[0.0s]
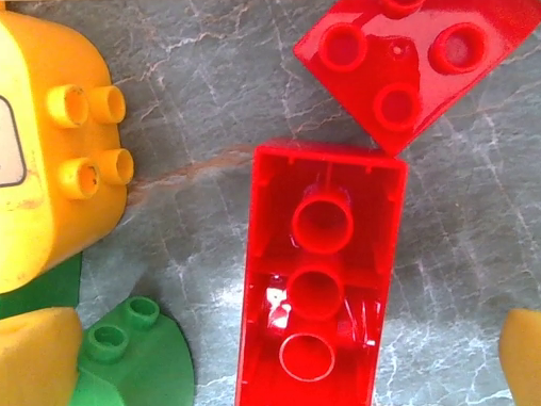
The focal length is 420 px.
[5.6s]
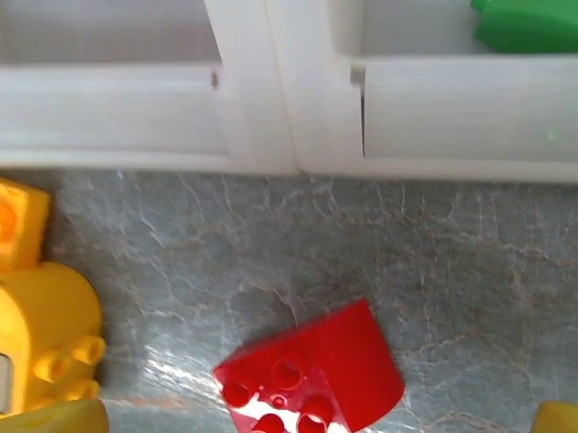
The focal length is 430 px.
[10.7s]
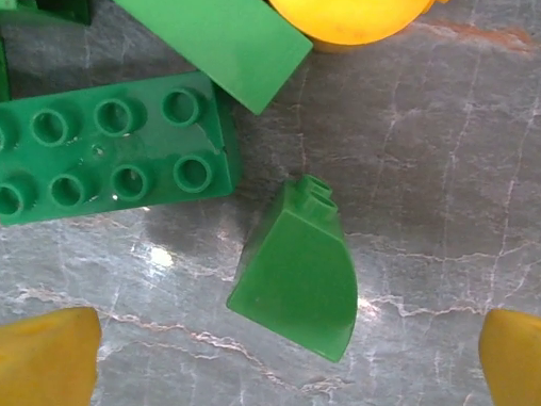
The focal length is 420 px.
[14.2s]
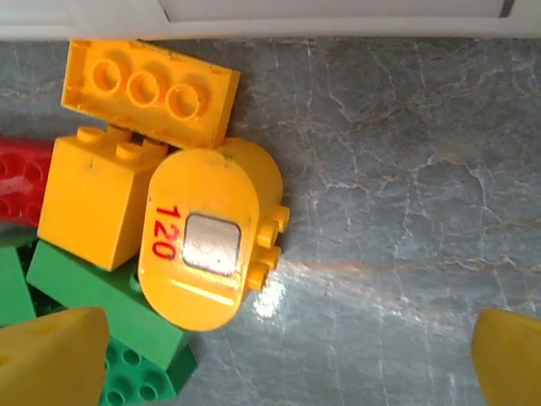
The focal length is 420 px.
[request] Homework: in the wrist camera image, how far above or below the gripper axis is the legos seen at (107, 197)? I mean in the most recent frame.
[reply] 4 mm up.
